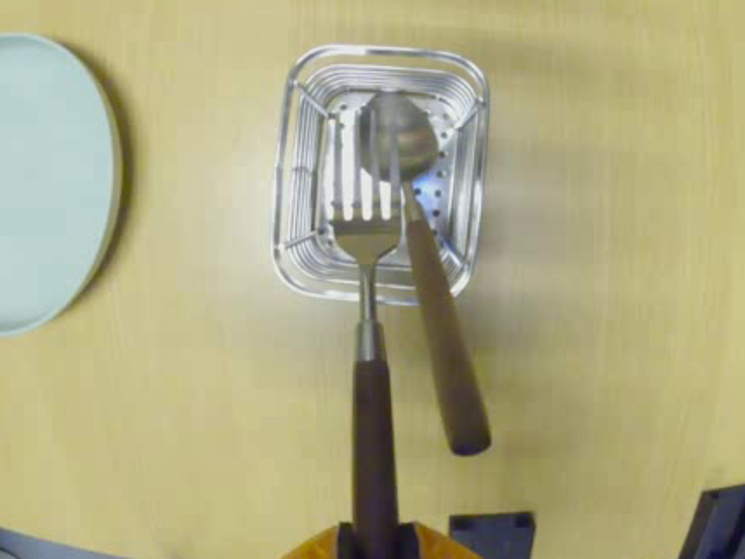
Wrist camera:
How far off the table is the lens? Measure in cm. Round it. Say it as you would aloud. thirty centimetres
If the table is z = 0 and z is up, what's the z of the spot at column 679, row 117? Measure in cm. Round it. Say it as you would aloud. zero centimetres
